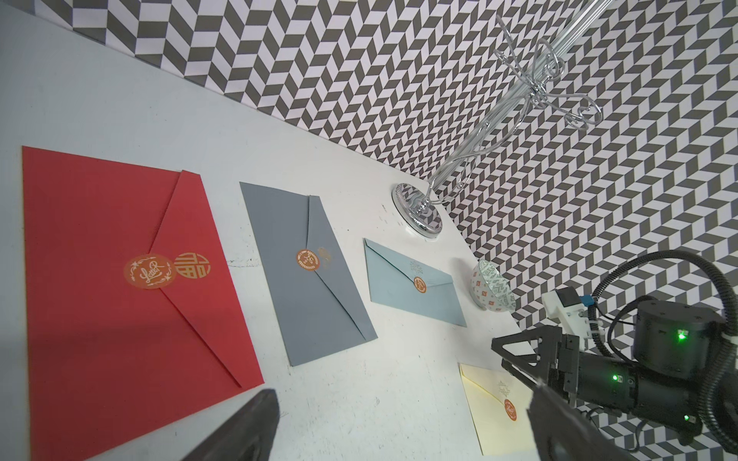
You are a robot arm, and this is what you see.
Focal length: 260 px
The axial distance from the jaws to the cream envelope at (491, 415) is eighteen centimetres.
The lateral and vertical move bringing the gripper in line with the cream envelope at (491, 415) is fifteen centimetres to the right and twenty-nine centimetres down.
